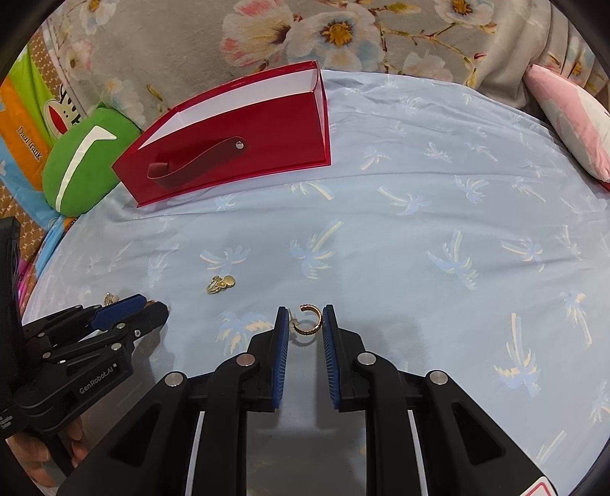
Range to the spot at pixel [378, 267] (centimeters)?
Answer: 15.8
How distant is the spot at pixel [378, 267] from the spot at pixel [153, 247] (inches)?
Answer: 9.3
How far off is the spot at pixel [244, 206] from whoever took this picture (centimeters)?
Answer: 23.4
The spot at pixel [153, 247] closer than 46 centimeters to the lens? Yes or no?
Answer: yes
